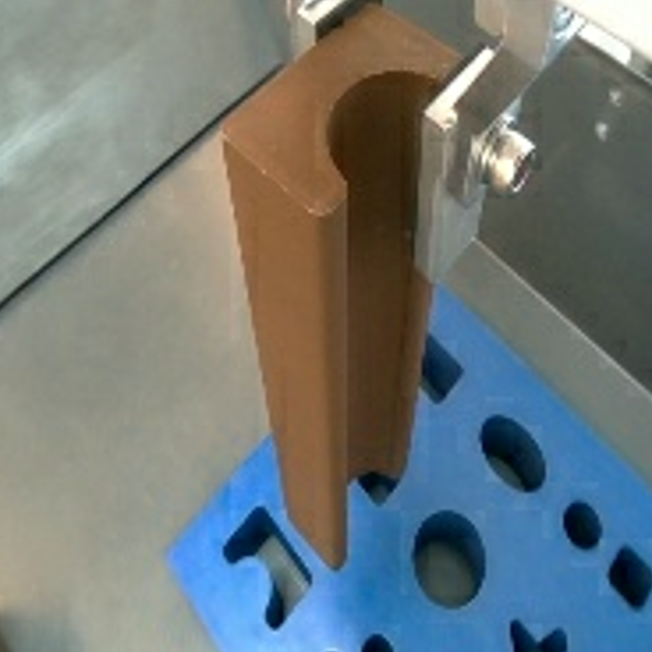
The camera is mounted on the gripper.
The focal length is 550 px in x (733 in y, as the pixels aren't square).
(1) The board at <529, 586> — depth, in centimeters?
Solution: About 31.2 cm
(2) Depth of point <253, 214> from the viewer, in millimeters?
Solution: About 118 mm
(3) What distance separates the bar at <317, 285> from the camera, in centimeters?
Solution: About 11.4 cm
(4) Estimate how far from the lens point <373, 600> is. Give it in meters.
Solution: About 0.317 m
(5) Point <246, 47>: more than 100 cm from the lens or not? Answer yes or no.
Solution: No
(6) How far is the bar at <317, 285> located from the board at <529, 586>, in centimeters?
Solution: About 26.0 cm
